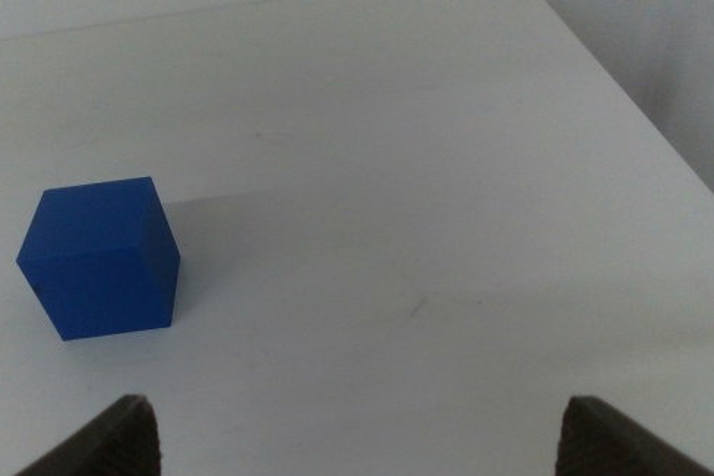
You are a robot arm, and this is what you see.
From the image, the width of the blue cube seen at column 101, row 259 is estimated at seventy-five millimetres.
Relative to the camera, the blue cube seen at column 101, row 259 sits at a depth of two hundred seventy-seven millimetres.
